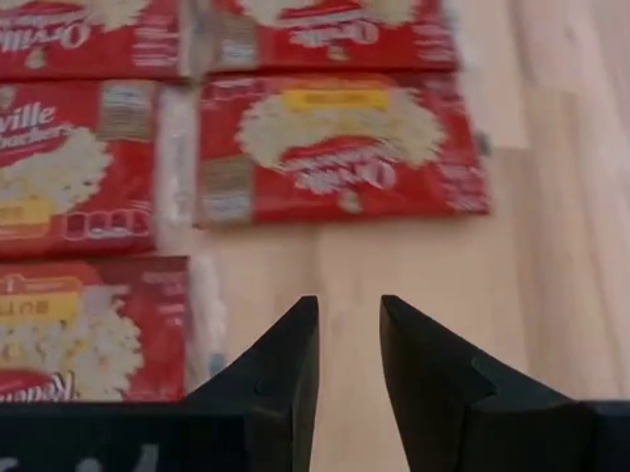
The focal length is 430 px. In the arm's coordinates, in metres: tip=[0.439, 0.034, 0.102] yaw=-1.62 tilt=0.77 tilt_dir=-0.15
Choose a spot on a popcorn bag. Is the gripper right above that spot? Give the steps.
Popcorn bag: pixel (349, 148)
Going straight down, the gripper lands at: (313, 362)
Offset right in the image ≈ 0.018 m
Offset up in the image ≈ 0.116 m
Image right, in the arm's axes = (cos(yaw), sin(yaw)) = (cos(-1.62), sin(-1.62)) = (-0.049, -0.999)
Image up, in the arm's axes = (-sin(yaw), cos(yaw)) = (0.999, -0.049)
Move = offset right × image right + offset up × image up = 0.018 × (-0.049, -0.999) + 0.116 × (0.999, -0.049) = (0.115, -0.024) m
Target = tip + move = (0.439, 0.034) + (0.115, -0.024) = (0.554, 0.010) m
Length of the move = √(0.115² + (-0.024)²) = 0.117 m
Lined up (within 0.02 m)? 0.117 ≥ 0.02, so no
